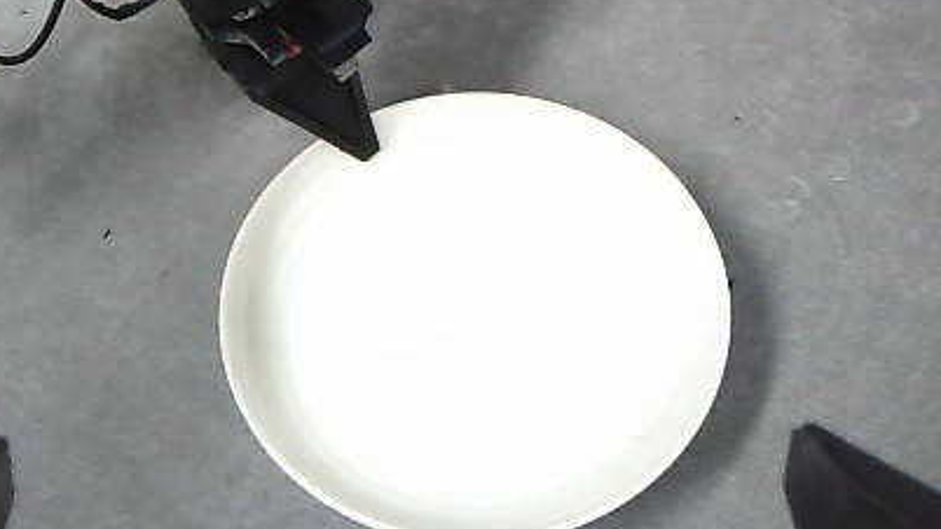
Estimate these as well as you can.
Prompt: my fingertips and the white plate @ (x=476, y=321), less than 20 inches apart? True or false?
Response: True

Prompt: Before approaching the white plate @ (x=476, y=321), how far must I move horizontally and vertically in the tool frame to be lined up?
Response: 1.3 inches right / 5.5 inches down

